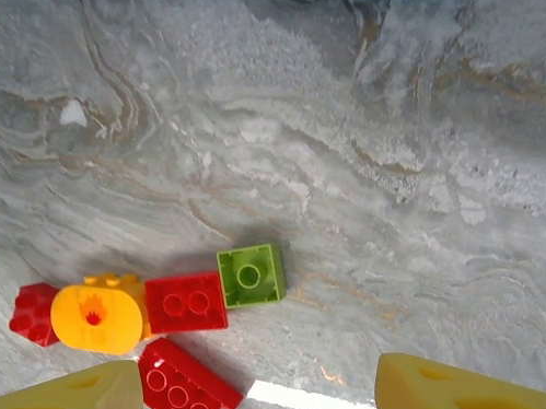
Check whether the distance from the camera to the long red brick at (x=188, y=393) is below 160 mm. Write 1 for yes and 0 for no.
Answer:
0
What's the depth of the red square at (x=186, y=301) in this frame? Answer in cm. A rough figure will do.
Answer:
The depth is 24 cm.
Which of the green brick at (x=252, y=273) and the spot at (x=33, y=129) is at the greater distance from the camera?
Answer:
The spot at (x=33, y=129), by depth.
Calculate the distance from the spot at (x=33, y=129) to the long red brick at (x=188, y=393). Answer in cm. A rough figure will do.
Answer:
It's about 21 cm.
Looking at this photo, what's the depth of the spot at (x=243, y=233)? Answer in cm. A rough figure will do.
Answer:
26 cm.
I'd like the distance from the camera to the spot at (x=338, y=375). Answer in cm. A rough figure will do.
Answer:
The camera is 24 cm from the spot at (x=338, y=375).
